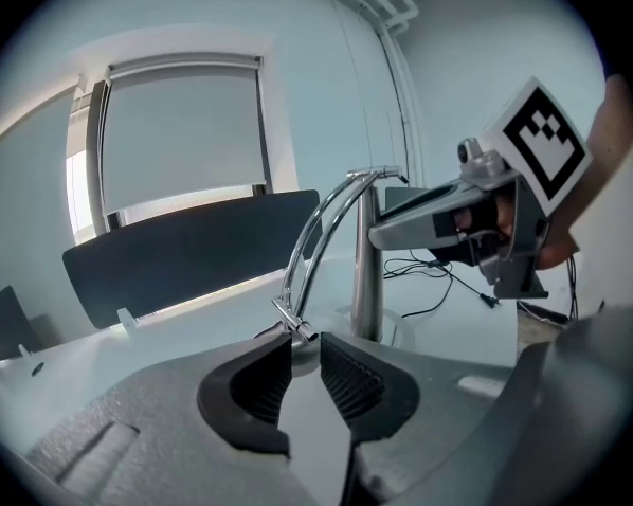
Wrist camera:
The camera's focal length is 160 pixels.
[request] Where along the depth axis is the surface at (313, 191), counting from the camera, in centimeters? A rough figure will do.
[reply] 53
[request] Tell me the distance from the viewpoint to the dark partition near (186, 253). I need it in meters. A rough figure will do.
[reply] 0.34
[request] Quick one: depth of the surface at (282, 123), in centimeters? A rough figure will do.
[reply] 53
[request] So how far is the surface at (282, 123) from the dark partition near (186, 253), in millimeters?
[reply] 583
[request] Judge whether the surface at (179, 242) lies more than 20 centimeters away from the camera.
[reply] yes
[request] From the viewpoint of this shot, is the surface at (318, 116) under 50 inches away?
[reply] yes
